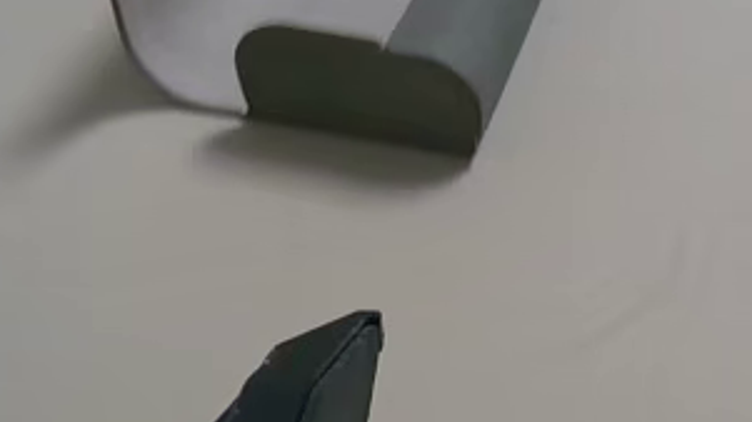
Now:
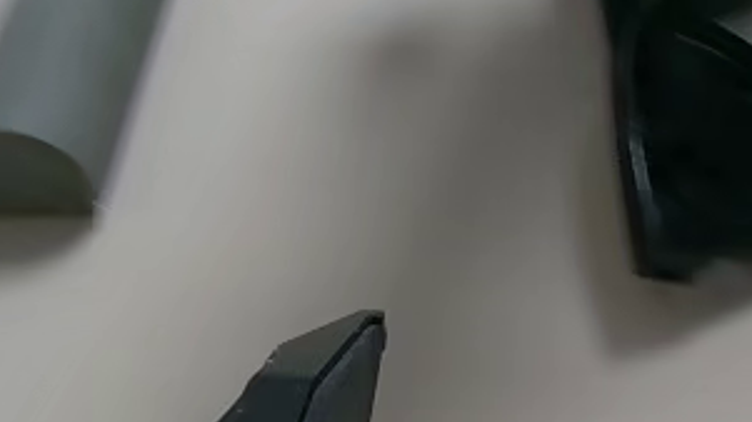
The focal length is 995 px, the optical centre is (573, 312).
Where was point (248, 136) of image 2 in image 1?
[614, 114]
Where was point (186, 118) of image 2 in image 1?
[557, 89]
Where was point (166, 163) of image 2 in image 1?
[537, 124]
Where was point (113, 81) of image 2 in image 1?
[509, 40]
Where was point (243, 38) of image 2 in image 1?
[613, 30]
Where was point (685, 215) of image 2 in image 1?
out of view
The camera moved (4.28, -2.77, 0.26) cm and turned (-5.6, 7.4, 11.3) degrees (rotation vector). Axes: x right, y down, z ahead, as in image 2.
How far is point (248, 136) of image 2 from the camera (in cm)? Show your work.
Same point in image 1: (614, 114)
Lens distortion: small
Without the rotation = (614, 114) rotated by (5.6, -7.4, -11.3) degrees = (435, 18)
Parallax in x = 435 − 248 = 187 px
Pixels from centre = 435 − 573 = -138 px
Depth = (focal length × move right − pixels from centre × move ahead) ÷ parallax = (995 × 4.28 − (-138) × 0.26) ÷ 187 = (4258.6 − (-35.88)) ÷ 187 = 4294.48 ÷ 187 = 23.0 cm
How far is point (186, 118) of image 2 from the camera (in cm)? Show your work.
Same point in image 1: (557, 89)
Lens distortion: small
Without the rotation = (557, 89) rotated by (5.6, -7.4, -11.3) degrees = (371, 2)
Parallax in x = 371 − 186 = 185 px
Pixels from centre = 371 − 573 = -202 px
Depth = (focal length × move right − pixels from centre × move ahead) ÷ parallax = (995 × 4.28 − (-202) × 0.26) ÷ 185 = (4258.6 − (-52.52)) ÷ 185 = 4311.12 ÷ 185 = 23.3 cm
